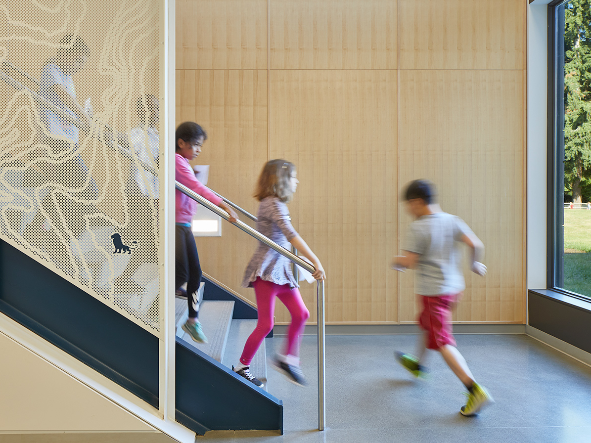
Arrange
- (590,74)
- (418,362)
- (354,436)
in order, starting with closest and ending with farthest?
1. (354,436)
2. (418,362)
3. (590,74)

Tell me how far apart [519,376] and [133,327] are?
2.52m

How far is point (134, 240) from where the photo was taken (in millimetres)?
2159

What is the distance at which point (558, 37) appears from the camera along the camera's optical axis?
13.7ft

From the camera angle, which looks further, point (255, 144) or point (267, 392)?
point (255, 144)

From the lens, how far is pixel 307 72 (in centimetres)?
419

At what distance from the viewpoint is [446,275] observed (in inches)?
102

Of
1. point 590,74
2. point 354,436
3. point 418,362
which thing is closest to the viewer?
point 354,436

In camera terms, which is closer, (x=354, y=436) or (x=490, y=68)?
(x=354, y=436)

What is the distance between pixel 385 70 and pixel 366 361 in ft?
8.21

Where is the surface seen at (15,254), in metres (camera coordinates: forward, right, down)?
(2.21, -1.30, 0.16)

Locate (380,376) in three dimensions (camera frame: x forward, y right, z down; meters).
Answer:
(3.22, 0.58, 1.05)

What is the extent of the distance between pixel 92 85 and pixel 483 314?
3745 mm

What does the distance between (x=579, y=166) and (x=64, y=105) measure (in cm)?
383

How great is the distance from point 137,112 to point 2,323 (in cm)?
113

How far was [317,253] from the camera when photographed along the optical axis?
426 centimetres

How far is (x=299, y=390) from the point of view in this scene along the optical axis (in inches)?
115

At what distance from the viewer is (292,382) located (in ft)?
10.0

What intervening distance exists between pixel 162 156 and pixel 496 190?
326 centimetres

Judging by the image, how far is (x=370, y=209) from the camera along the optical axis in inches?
168

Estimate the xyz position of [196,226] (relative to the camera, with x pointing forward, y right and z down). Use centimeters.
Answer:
(426, -89, 4)

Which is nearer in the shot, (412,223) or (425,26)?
(412,223)

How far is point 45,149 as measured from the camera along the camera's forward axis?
84.4 inches
